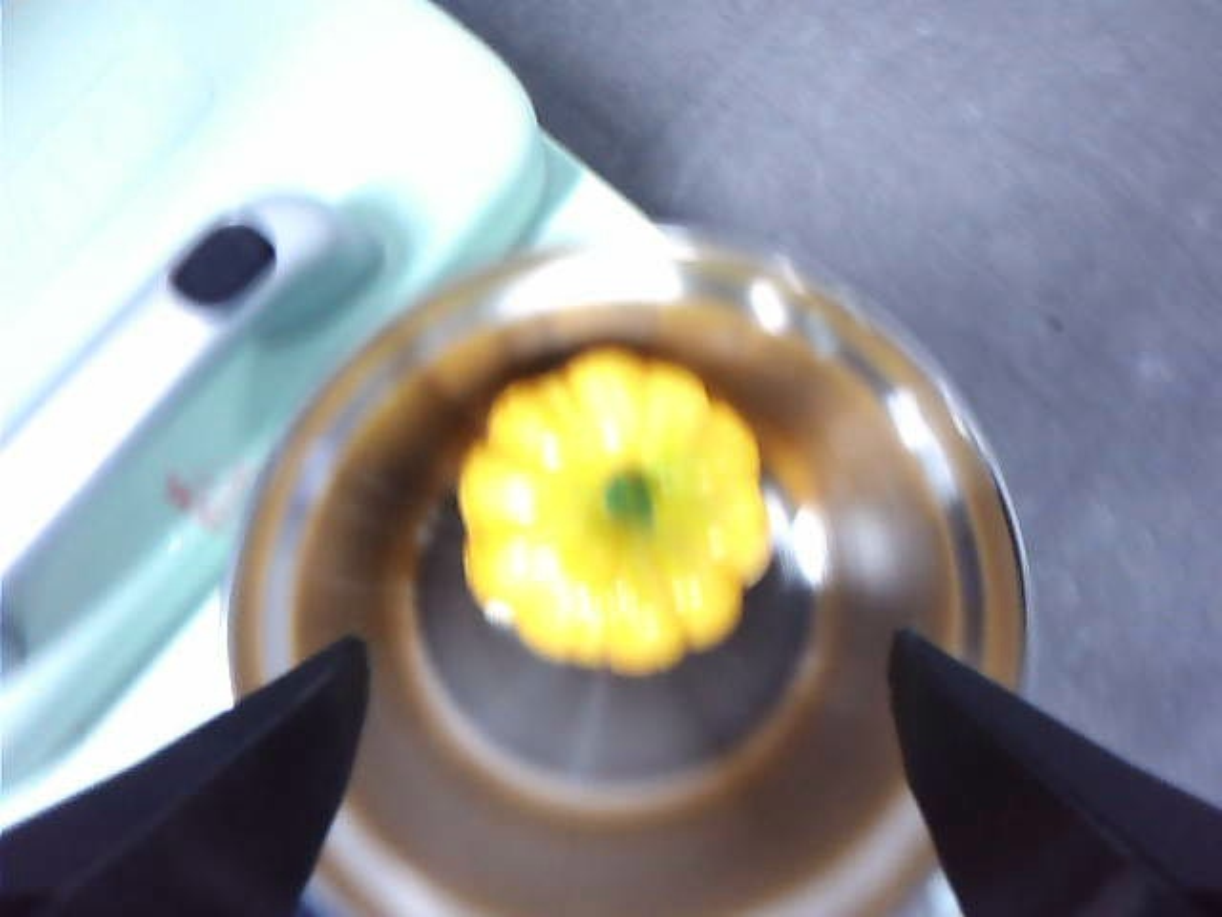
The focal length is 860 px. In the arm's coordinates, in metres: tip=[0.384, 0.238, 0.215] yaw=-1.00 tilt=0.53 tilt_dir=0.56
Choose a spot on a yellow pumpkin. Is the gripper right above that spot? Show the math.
Yellow pumpkin: pixel (617, 505)
Spot straight below the gripper: (623, 635)
Offset right in the picture: about -0.001 m
Offset up in the picture: about 0.029 m
Picture right, in the arm's axes = (cos(yaw), sin(yaw)) = (cos(-1.00), sin(-1.00)) = (0.540, -0.841)
Picture up, in the arm's axes = (-sin(yaw), cos(yaw)) = (0.841, 0.540)
Move = offset right * picture right + offset up * picture up = -0.001 * (0.540, -0.841) + 0.029 * (0.841, 0.540) = (0.024, 0.017) m
New position = tip + move = (0.384, 0.238) + (0.024, 0.017) = (0.408, 0.255) m
Length of the move = sqrt(0.024^2 + 0.017^2) = 0.029 m
Lined up (within 0.02 m)? 0.029 >= 0.02, so no
